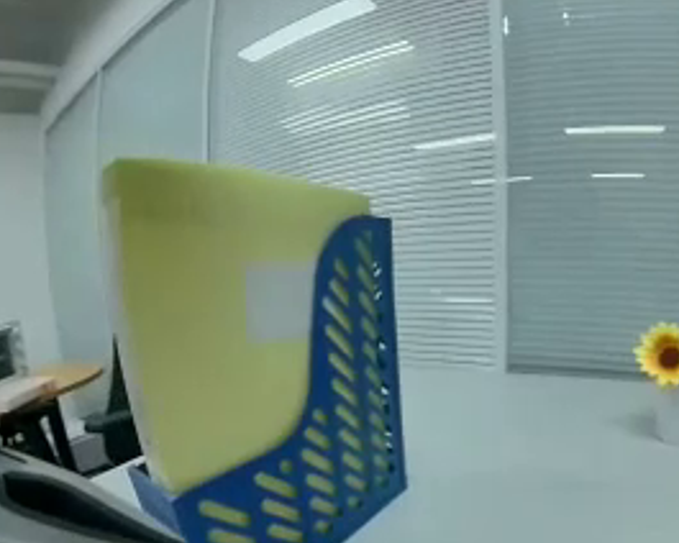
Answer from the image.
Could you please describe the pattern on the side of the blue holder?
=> The side of the blue holder has rows of slanted, rounded cut-out slots.
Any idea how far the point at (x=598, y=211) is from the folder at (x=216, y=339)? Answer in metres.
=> The estimated distance from the folder at (x=216, y=339) to the point at (x=598, y=211) is 0.865 metres.
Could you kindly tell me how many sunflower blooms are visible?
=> There is one sunflower bloom visible, at the right edge of the photo.
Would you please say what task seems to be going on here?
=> It looks like a yellow file is being put into or taken out of an upright desk organiser, though the photo alone doesn't show which.
